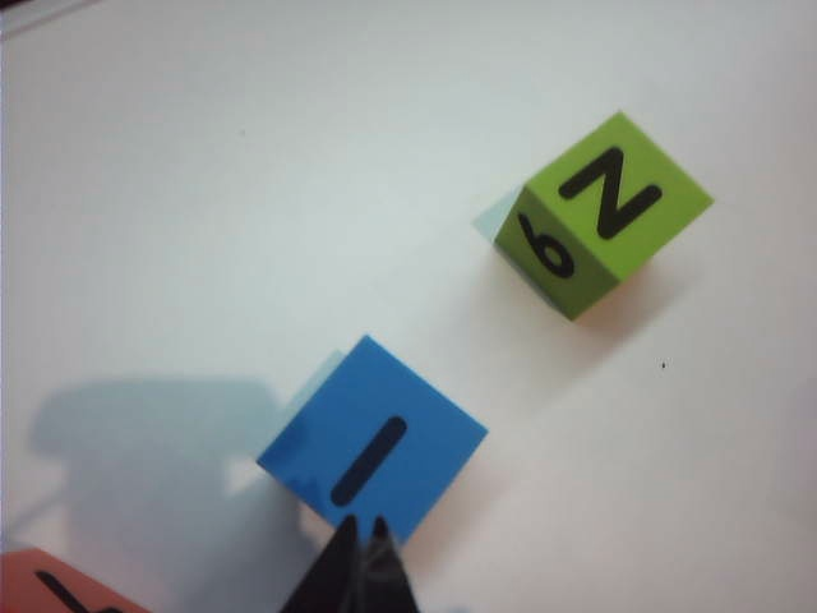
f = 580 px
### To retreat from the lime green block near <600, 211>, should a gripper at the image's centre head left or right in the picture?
left

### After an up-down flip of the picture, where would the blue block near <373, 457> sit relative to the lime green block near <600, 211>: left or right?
left

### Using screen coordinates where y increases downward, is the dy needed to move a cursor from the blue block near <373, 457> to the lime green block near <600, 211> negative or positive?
negative

